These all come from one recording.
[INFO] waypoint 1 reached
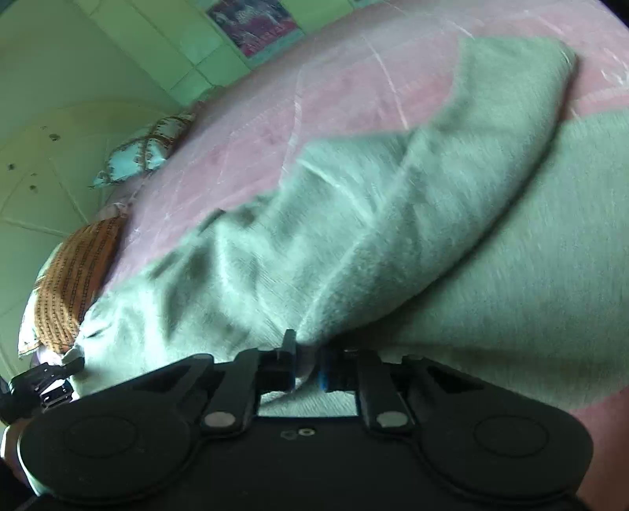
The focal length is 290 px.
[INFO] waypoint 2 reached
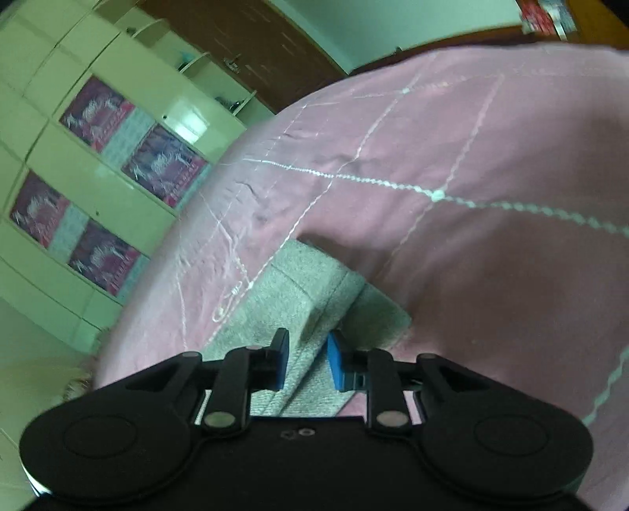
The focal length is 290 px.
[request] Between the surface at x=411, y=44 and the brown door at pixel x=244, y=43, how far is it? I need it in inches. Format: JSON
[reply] {"estimate_in": 55.8}
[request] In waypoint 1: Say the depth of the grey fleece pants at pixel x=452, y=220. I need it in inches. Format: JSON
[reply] {"estimate_in": 5.5}
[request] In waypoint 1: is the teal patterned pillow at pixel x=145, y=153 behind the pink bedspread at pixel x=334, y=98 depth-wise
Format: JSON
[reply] {"estimate": true}
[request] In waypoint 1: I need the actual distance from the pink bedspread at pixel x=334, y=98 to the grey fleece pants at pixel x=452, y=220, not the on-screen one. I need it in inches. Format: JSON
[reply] {"estimate_in": 13.8}
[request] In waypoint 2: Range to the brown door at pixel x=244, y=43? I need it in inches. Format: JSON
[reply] {"estimate_in": 77.2}
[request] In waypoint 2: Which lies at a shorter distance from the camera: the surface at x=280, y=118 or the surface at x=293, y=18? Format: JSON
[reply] {"estimate": "surface at x=280, y=118"}
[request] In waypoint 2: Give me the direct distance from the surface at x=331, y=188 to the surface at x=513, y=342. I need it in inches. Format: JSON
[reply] {"estimate_in": 9.0}
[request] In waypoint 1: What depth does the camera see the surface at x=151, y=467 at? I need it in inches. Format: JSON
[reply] {"estimate_in": 1.5}
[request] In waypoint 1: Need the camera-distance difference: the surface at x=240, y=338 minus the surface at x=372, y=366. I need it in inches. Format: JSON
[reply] {"estimate_in": 4.2}
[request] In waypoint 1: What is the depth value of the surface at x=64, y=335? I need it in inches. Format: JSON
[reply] {"estimate_in": 20.6}
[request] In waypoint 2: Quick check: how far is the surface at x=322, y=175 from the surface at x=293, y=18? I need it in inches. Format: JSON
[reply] {"estimate_in": 112.2}
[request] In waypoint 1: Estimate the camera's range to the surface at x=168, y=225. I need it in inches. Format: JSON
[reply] {"estimate_in": 20.1}
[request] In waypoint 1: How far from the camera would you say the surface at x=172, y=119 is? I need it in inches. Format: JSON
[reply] {"estimate_in": 39.5}
